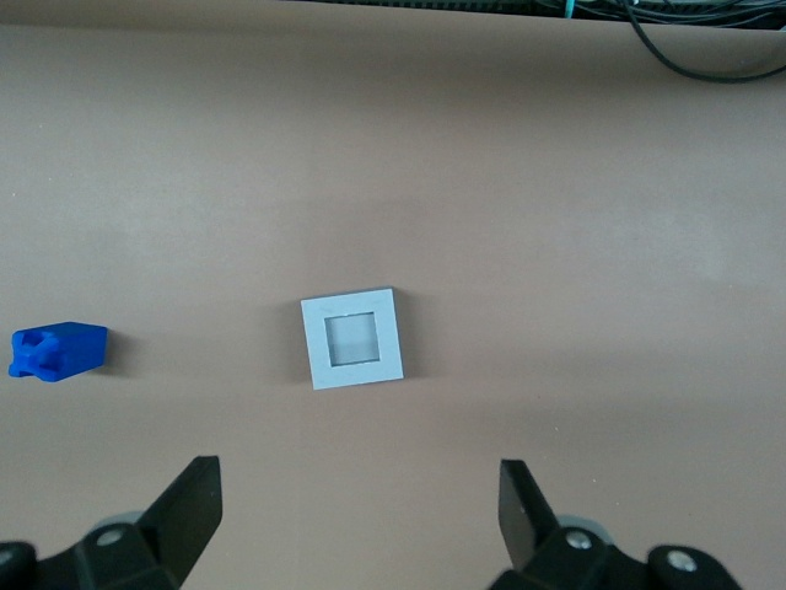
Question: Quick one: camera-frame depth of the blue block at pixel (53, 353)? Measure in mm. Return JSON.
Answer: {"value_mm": 458}

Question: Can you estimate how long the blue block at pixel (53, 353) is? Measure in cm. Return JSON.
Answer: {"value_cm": 8.9}

